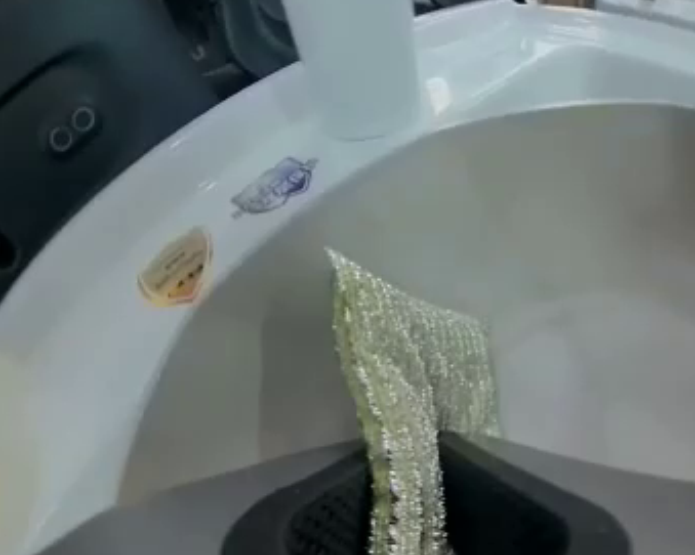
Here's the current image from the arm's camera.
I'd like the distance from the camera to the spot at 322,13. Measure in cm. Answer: 10.6 cm
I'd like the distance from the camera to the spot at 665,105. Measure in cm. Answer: 8.9 cm
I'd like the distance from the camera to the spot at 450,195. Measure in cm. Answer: 13.1 cm
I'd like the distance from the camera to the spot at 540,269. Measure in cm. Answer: 13.5 cm
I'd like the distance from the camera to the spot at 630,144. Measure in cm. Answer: 10.4 cm
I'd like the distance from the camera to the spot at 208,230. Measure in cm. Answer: 13.6 cm
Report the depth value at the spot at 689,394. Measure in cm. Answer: 8.0 cm
